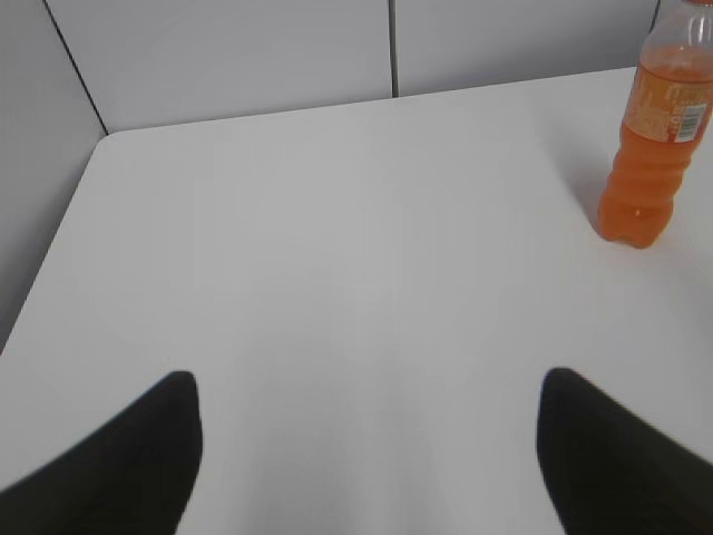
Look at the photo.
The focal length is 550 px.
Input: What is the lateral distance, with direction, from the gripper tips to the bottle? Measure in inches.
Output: right 9.0 in
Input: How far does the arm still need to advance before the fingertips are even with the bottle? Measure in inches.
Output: 12.7 in
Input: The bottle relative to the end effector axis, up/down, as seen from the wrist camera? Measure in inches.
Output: up 0.9 in
